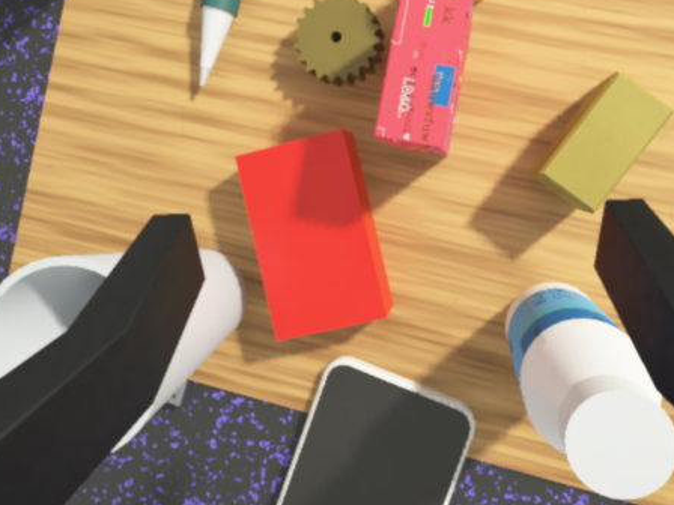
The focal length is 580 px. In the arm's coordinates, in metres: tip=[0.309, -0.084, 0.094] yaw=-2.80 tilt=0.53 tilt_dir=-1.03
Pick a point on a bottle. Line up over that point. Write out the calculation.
Bottle: pixel (590, 393)
Where the gripper would land: (437, 200)
Offset right in the picture: about 0.046 m
Offset up in the picture: about -0.050 m
Picture right, in the arm's axes = (cos(yaw), sin(yaw)) = (cos(-2.80), sin(-2.80)) = (-0.942, -0.335)
Picture up, in the arm's axes = (-sin(yaw), cos(yaw)) = (0.335, -0.942)
Move = offset right * picture right + offset up * picture up = 0.046 * (-0.942, -0.335) + (-0.050) * (0.335, -0.942) = (-0.060, 0.032) m
Target = tip + move = (0.309, -0.084) + (-0.060, 0.032) = (0.249, -0.052) m
Distance to move = sqrt((-0.060)^2 + 0.032^2) = 0.068 m
Lined up before moving (within 0.02 m)? 0.068 >= 0.02, so no
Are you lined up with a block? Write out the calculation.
Block: pixel (315, 235)
Where the gripper would land: (437, 200)
Offset right in the picture: about -0.056 m
Offset up in the picture: about -0.013 m
Picture right, in the arm's axes = (cos(yaw), sin(yaw)) = (cos(-2.80), sin(-2.80)) = (-0.942, -0.335)
Picture up, in the arm's axes = (-sin(yaw), cos(yaw)) = (0.335, -0.942)
Move = offset right * picture right + offset up * picture up = -0.056 * (-0.942, -0.335) + (-0.013) * (0.335, -0.942) = (0.048, 0.031) m
Target = tip + move = (0.309, -0.084) + (0.048, 0.031) = (0.357, -0.053) m
Distance to move = sqrt(0.048^2 + 0.031^2) = 0.057 m
Lined up (within 0.02 m)? 0.057 >= 0.02, so no
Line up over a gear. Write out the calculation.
Gear: pixel (330, 30)
Where the gripper would land: (437, 200)
Offset right in the picture: about -0.048 m
Offset up in the picture: about 0.083 m
Picture right, in the arm's axes = (cos(yaw), sin(yaw)) = (cos(-2.80), sin(-2.80)) = (-0.942, -0.335)
Picture up, in the arm's axes = (-sin(yaw), cos(yaw)) = (0.335, -0.942)
Move = offset right * picture right + offset up * picture up = -0.048 * (-0.942, -0.335) + 0.083 * (0.335, -0.942) = (0.073, -0.062) m
Target = tip + move = (0.309, -0.084) + (0.073, -0.062) = (0.382, -0.146) m
Distance to move = sqrt(0.073^2 + (-0.062)^2) = 0.096 m
Lined up before moving (within 0.02 m)? 0.096 >= 0.02, so no
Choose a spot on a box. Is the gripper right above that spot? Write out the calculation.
Box: pixel (426, 63)
Where the gripper would land: (437, 200)
Offset right in the picture: about 0.001 m
Offset up in the picture: about 0.053 m
Picture right, in the arm's axes = (cos(yaw), sin(yaw)) = (cos(-2.80), sin(-2.80)) = (-0.942, -0.335)
Picture up, in the arm's axes = (-sin(yaw), cos(yaw)) = (0.335, -0.942)
Move = offset right * picture right + offset up * picture up = 0.001 * (-0.942, -0.335) + 0.053 * (0.335, -0.942) = (0.017, -0.050) m
Target = tip + move = (0.309, -0.084) + (0.017, -0.050) = (0.326, -0.134) m
Distance to move = sqrt(0.017^2 + (-0.050)^2) = 0.053 m
Lined up (within 0.02 m)? 0.053 >= 0.02, so no
